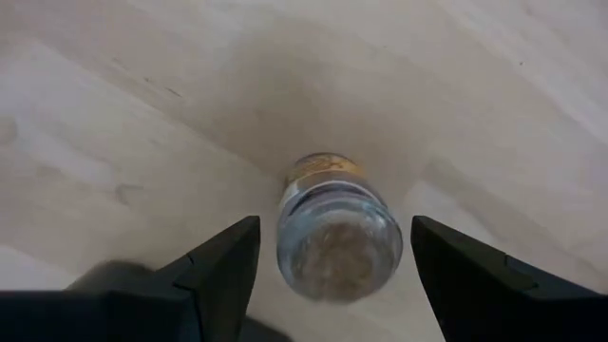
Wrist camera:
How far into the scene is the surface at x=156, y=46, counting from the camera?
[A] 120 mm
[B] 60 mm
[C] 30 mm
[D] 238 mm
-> A
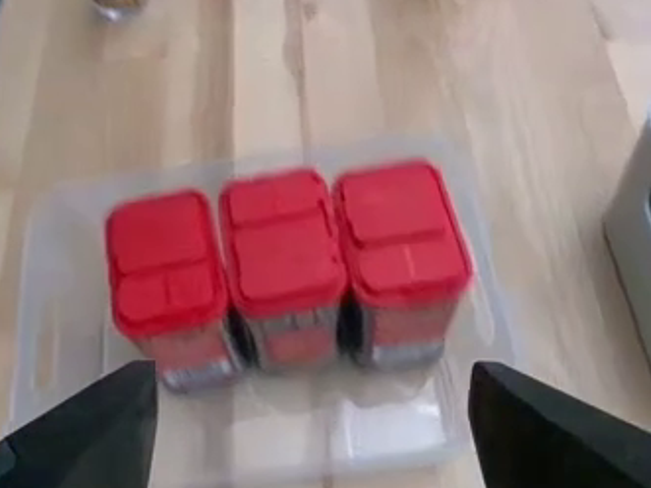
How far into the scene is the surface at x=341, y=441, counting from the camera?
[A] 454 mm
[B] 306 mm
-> B
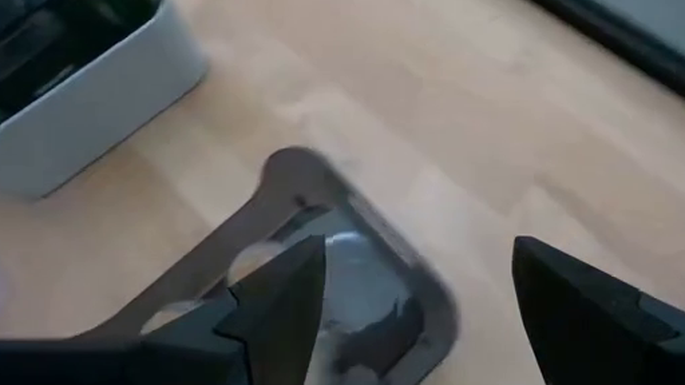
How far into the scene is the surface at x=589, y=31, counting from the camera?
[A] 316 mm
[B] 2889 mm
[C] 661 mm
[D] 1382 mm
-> A
